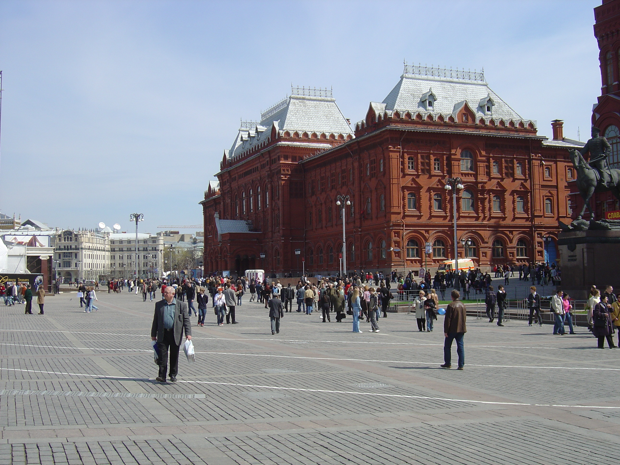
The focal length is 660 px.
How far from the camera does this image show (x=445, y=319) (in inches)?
591

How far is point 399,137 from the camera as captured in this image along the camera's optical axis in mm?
67000

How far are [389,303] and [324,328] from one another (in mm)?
10296

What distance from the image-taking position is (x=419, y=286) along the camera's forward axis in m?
49.5

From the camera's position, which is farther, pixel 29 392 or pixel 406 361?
pixel 406 361

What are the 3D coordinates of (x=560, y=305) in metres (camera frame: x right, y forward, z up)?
(8.90, 23.62, -2.60)

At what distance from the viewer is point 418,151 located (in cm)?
6788

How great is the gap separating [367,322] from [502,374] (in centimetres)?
1710

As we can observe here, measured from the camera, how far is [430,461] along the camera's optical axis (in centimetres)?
775

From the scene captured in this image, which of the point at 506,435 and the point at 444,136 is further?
the point at 444,136

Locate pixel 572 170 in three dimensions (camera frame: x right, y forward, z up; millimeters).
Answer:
(30834, 78062, 7297)

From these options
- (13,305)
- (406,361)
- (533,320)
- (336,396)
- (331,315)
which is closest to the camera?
(336,396)

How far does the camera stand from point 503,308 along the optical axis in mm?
28891

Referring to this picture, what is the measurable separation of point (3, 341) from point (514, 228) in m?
59.4

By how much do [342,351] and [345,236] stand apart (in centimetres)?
5605

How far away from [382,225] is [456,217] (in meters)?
7.55

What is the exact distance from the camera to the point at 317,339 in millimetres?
23281

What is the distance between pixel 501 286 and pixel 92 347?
17.7m

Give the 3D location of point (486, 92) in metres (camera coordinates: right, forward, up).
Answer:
(20.72, 78.00, 16.45)

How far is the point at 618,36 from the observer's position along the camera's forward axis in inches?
2057

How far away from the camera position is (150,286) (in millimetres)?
58094

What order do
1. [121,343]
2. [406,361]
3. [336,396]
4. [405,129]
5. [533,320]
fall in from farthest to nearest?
[405,129] > [533,320] > [121,343] > [406,361] > [336,396]

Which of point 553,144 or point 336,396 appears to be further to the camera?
point 553,144
